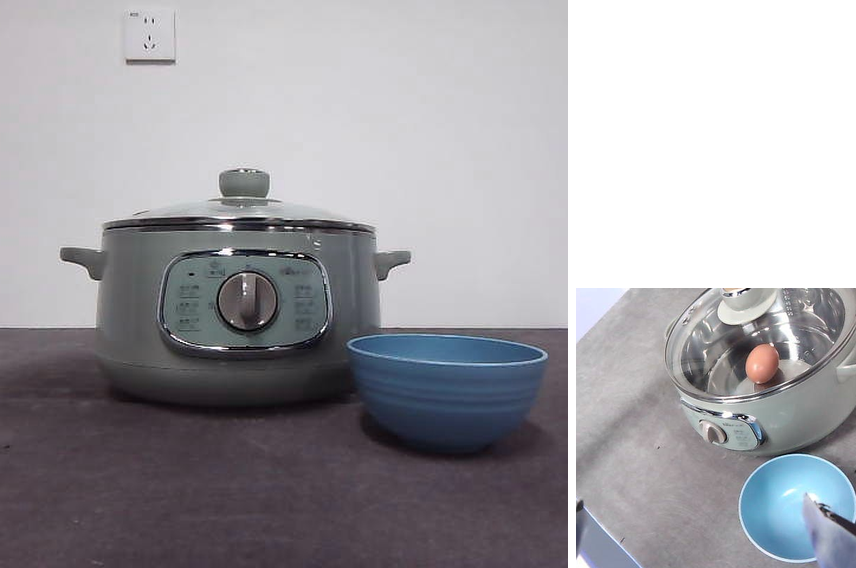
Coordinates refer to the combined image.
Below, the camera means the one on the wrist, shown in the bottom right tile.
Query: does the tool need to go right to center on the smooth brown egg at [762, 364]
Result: Yes
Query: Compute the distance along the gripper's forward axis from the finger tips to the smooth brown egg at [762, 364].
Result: The approach-axis offset between the TCP and the smooth brown egg at [762, 364] is 0.314 m.
